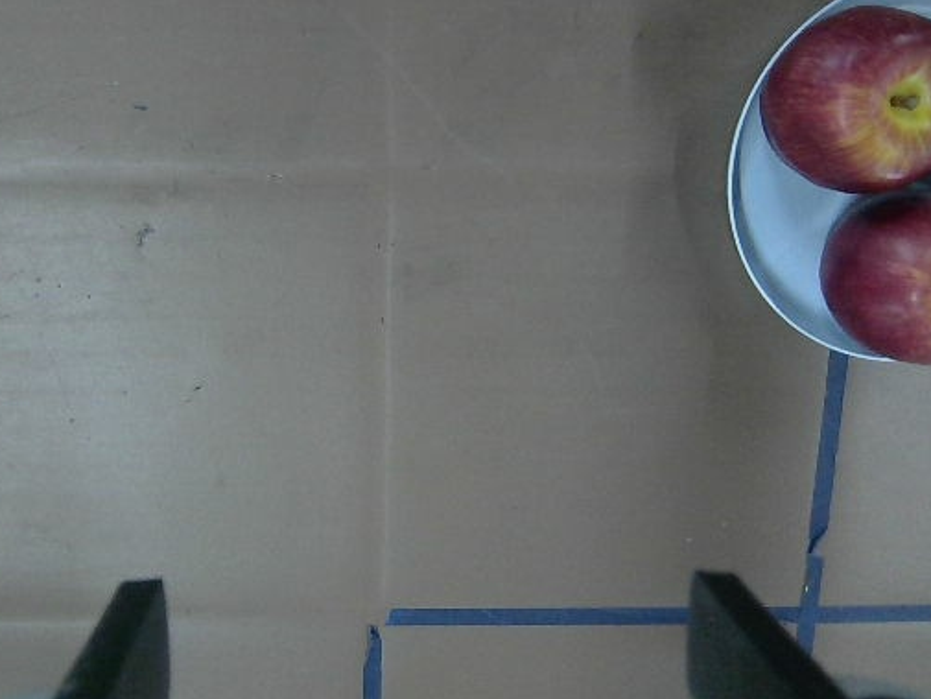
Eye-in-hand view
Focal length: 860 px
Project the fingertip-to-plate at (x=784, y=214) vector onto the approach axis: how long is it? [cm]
Roughly 26.2cm.

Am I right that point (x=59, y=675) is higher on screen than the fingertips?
No.

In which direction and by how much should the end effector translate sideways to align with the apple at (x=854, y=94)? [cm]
Right by 18.5cm.

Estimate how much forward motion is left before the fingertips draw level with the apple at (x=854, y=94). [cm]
Roughly 19.8cm.

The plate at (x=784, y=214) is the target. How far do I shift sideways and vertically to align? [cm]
Right by 19.0cm, up by 6.8cm.

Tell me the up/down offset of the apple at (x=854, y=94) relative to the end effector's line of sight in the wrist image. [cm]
Up by 11.7cm.

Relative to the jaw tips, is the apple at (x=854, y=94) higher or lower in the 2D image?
Higher.

